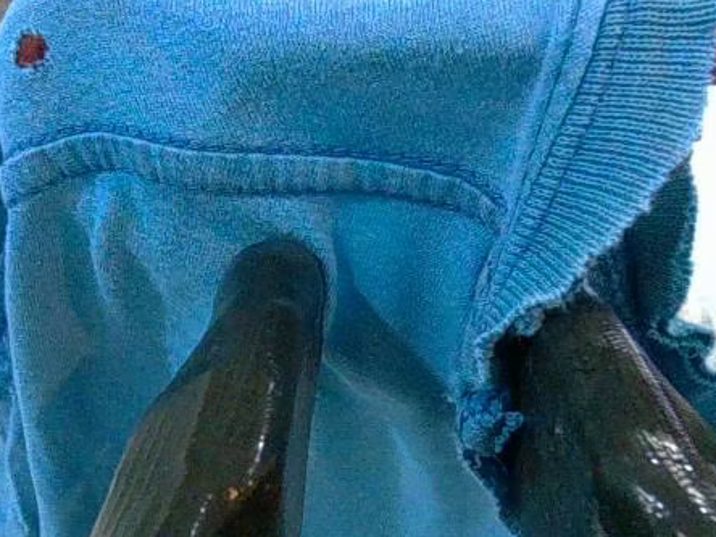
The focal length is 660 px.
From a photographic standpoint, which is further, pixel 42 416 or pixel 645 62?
pixel 42 416

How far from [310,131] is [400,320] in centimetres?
3.2

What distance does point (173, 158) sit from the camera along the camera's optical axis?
9.7cm

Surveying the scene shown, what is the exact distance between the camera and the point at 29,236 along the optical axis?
10.8 cm

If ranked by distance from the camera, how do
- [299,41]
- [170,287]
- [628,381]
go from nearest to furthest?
[628,381]
[299,41]
[170,287]

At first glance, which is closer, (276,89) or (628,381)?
(628,381)

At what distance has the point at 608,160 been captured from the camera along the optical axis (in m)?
0.07

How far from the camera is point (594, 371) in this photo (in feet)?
0.22

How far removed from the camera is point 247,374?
0.07 meters

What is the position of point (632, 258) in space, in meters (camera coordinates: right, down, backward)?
(0.036, -0.001, -0.086)

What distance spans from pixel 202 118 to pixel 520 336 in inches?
2.14

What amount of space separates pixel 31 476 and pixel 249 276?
0.07 meters

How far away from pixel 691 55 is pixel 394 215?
0.139 ft

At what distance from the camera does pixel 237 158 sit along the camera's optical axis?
0.311 feet

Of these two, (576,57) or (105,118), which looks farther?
(105,118)

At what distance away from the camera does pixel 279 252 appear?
0.09 metres

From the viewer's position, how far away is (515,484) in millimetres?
74

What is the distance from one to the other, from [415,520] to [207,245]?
0.210 feet

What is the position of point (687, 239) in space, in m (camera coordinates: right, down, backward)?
(0.041, -0.004, -0.081)

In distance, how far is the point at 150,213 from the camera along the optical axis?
0.10 meters

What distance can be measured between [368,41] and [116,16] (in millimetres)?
39

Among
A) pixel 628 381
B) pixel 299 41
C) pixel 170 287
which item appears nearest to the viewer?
pixel 628 381

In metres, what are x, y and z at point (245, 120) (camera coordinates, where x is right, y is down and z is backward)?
(-0.016, -0.021, -0.093)
